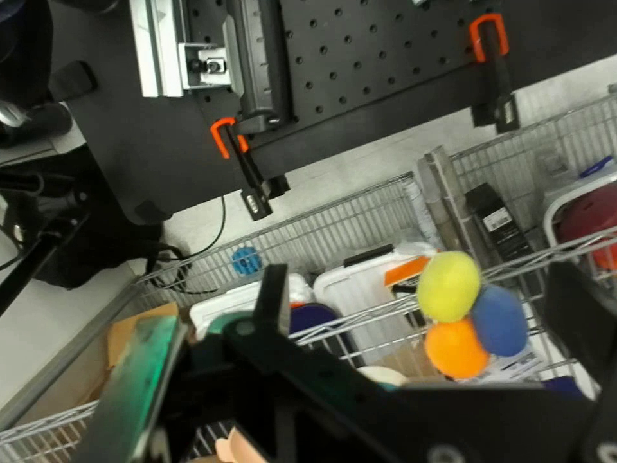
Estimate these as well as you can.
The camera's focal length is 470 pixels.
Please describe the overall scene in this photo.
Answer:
The photo shows a dark work surface with a perforated panel, to which orange and black clamps are attached. Beside it are wire baskets or shelves holding assorted containers, boxes and other items, with a yellow, a blue and an orange ball-like object in view. Dark, blurred parts of what appears to be a gripper occupy the lower portion of the view.
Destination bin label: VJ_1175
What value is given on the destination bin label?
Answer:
VJ_1175
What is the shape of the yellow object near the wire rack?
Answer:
The yellow object is round, like a ball.
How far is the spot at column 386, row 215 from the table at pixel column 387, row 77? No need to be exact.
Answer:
Roughly 0.79 metres
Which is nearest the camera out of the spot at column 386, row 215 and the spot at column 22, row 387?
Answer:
The spot at column 22, row 387
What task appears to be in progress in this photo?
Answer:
No specific task is evident, although the gripper appears to be positioned near wire storage racks and a work surface.
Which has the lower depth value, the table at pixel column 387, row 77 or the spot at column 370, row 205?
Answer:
The table at pixel column 387, row 77
